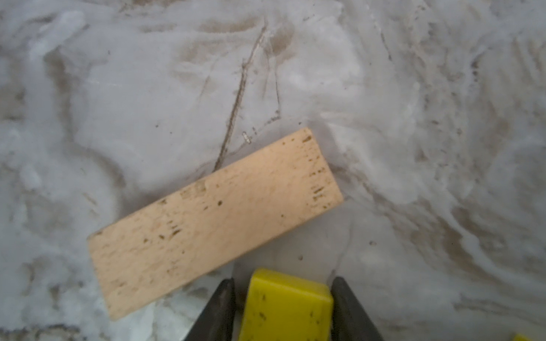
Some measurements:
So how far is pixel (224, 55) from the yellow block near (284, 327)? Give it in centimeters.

10.2

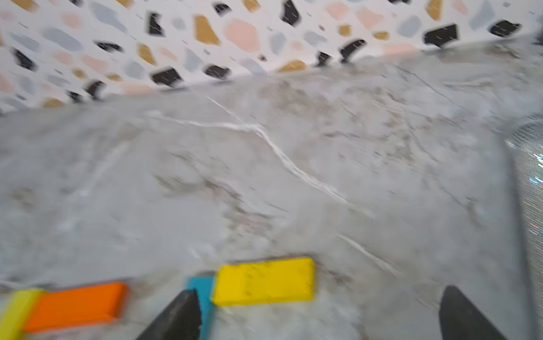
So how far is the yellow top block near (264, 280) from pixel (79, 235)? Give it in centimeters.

25.2

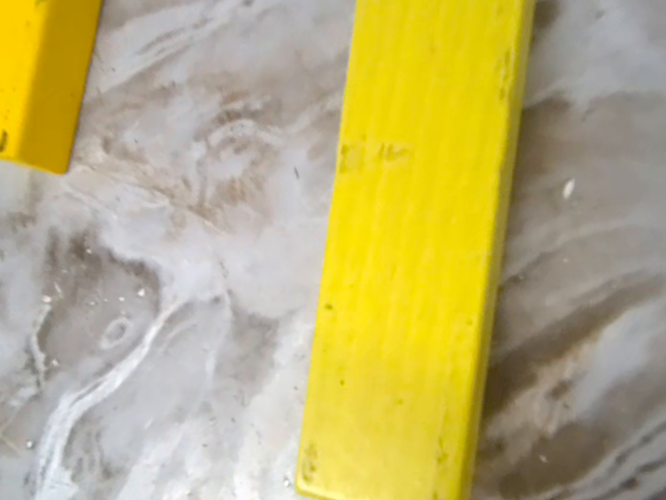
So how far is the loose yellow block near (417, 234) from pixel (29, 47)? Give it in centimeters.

9.3

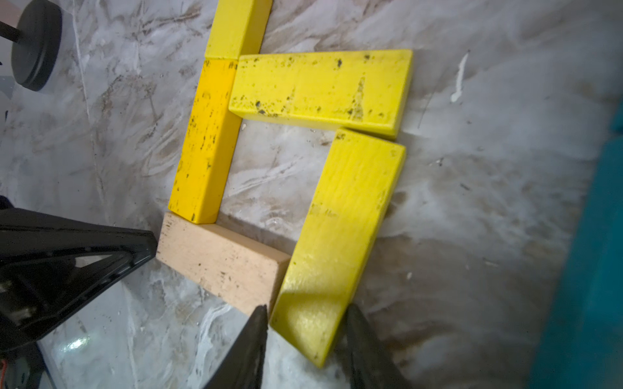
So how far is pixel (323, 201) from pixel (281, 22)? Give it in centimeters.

10.5

